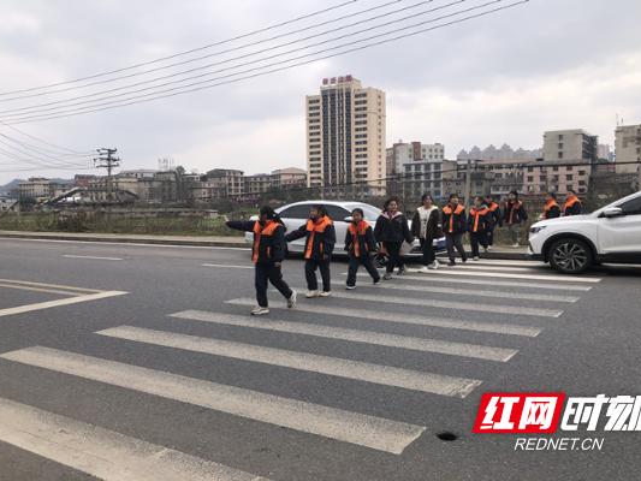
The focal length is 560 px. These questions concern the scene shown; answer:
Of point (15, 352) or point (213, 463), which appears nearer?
point (213, 463)

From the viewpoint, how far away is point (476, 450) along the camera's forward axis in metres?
3.55

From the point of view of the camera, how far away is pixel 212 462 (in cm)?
347

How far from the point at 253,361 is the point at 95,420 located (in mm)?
1696

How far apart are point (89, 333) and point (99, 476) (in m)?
3.77

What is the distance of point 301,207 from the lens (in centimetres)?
1489

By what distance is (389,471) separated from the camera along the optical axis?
10.7 ft

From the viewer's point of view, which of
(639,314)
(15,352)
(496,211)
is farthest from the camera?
(496,211)

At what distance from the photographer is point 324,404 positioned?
4.36m

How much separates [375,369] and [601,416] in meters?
1.90

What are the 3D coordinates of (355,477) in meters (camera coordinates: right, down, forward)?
(0.20, 1.37, 3.21)

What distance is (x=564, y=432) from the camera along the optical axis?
3809mm

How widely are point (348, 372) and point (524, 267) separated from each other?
27.1ft

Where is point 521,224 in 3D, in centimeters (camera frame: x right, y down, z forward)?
(586, -47, 1620)

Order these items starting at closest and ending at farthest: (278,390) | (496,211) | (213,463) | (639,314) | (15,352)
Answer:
(213,463) → (278,390) → (15,352) → (639,314) → (496,211)

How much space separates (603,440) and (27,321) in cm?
693

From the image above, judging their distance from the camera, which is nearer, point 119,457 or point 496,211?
point 119,457

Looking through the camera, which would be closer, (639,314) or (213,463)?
(213,463)

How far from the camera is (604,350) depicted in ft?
18.3

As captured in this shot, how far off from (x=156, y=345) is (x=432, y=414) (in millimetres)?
3328

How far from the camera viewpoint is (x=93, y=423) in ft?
13.4

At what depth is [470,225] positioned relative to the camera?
13.9 meters

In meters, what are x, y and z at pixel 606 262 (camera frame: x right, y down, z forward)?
(5.48, 0.43, 10.61)
